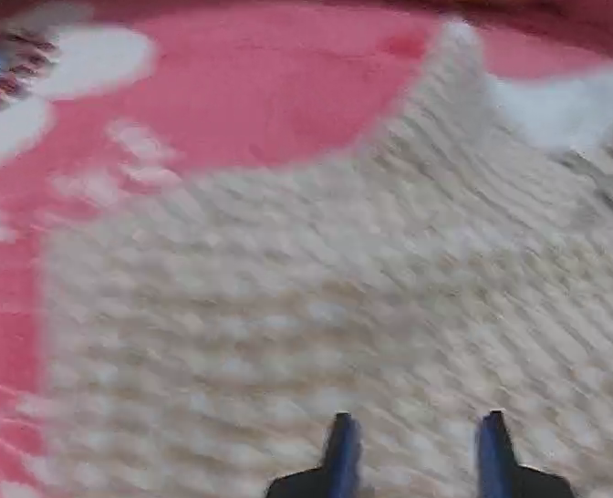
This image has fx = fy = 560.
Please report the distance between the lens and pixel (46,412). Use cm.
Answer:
about 14.5 centimetres
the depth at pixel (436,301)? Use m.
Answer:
about 0.179 metres
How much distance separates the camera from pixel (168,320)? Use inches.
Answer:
about 6.5 inches
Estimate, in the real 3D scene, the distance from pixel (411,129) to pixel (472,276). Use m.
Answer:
about 0.089 metres
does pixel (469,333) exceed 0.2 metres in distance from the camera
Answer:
no
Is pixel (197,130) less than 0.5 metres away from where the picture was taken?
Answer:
yes
